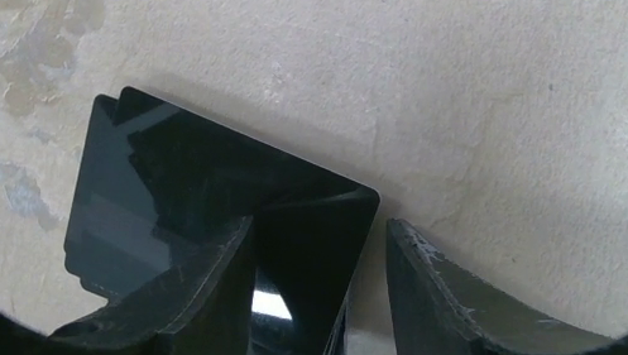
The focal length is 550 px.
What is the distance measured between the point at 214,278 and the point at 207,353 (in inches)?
0.55

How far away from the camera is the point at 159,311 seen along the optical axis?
0.08 m

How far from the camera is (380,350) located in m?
0.16

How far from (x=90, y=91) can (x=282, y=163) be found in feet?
0.26

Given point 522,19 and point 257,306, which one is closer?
point 522,19

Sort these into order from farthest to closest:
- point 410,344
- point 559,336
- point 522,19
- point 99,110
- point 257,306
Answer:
point 99,110 → point 257,306 → point 522,19 → point 410,344 → point 559,336

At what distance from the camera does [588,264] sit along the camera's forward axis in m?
0.14

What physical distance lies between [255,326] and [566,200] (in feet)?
0.30

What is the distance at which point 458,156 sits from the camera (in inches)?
5.78

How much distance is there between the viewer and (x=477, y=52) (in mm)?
142

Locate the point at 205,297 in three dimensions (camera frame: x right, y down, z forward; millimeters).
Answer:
(-17, 19, 90)

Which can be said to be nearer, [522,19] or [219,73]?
[522,19]

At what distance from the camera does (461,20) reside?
14.3cm

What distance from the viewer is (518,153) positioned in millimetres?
141

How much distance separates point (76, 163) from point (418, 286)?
0.14 meters

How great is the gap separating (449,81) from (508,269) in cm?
5.2

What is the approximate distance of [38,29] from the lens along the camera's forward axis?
0.19 meters

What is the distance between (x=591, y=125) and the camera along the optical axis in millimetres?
134

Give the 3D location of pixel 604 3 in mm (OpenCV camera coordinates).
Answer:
(72, -43, 130)

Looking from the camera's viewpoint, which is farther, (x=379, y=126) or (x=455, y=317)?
(x=379, y=126)

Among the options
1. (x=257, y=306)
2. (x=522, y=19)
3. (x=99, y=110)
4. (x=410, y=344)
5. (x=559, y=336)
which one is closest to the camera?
(x=559, y=336)

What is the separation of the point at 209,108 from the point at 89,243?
5.9cm

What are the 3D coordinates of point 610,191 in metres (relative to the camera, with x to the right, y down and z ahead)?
(0.074, 0.003, 0.135)
